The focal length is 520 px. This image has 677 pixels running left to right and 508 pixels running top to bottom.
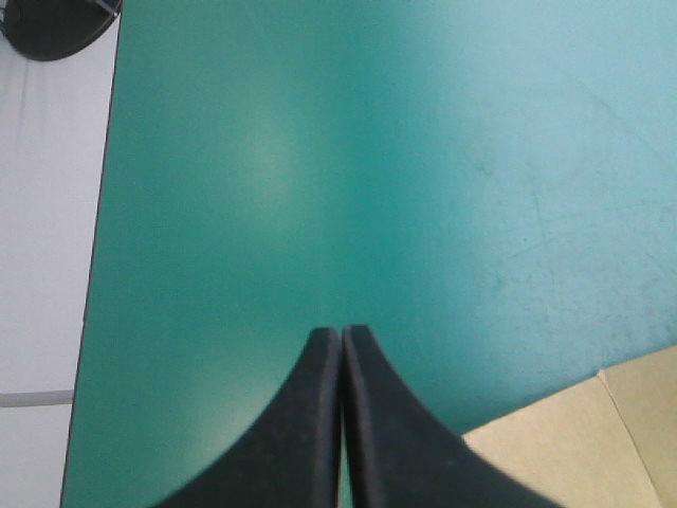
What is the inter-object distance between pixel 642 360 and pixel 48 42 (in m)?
1.897

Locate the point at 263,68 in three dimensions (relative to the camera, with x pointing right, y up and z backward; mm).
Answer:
(-60, 136, -447)

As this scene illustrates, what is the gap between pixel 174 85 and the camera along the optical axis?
469 millimetres

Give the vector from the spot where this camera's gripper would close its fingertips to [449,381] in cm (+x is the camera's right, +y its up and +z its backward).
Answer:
(7.1, -6.5, -21.1)

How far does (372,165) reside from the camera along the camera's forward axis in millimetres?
391

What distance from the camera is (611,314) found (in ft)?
1.040

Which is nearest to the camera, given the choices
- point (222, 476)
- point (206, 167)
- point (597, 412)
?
point (222, 476)

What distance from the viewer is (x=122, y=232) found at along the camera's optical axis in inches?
17.19

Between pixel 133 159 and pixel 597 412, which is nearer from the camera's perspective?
pixel 597 412

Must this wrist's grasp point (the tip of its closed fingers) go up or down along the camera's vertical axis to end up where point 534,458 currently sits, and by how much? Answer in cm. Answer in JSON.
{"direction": "down", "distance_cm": 10.2}

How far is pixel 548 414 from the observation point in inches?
12.24

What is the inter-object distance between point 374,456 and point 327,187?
0.333 metres

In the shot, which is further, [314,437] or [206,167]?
[206,167]

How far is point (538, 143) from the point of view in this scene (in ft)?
1.180

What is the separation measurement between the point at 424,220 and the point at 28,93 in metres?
1.687

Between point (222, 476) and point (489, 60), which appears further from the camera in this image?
point (489, 60)

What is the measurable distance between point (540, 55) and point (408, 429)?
1.202ft

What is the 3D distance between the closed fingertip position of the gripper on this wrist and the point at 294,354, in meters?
0.252

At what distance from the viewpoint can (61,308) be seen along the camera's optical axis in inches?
54.13

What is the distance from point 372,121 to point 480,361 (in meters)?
0.192

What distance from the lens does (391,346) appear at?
34.7 centimetres

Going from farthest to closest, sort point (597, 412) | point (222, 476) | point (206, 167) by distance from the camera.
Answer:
point (206, 167) > point (597, 412) > point (222, 476)

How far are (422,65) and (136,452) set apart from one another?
0.354m

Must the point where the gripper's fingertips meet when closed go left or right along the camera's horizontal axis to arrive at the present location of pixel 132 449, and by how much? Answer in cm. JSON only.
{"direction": "left", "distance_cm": 14.5}

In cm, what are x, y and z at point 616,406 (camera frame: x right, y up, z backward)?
(16.2, -10.3, -30.3)

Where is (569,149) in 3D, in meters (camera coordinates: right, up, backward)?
(0.157, 0.052, -0.352)

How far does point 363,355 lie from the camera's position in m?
0.100
